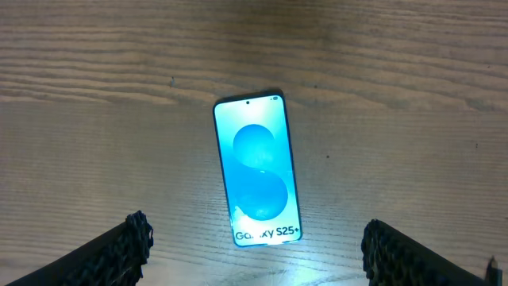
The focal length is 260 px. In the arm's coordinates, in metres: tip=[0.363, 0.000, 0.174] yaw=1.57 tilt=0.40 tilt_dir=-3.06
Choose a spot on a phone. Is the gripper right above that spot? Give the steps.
Phone: pixel (249, 114)
Spot straight below the gripper: (260, 166)
Offset right in the picture ~ -0.012 m
Offset up in the picture ~ 0.053 m
Picture right, in the arm's axes = (cos(yaw), sin(yaw)) = (cos(1.57), sin(1.57)) = (0.001, 1.000)
Picture up, in the arm's axes = (-sin(yaw), cos(yaw)) = (-1.000, 0.001)
Move = offset right * picture right + offset up * picture up = -0.012 * (0.001, 1.000) + 0.053 * (-1.000, 0.001) = (-0.053, -0.012) m
Goal = tip + move = (0.363, 0.000) + (-0.053, -0.012) = (0.310, -0.012) m
Length of the move = sqrt((-0.053)**2 + (-0.012)**2) = 0.054 m
Lined up (within 0.02 m)? 0.054 >= 0.02, so no
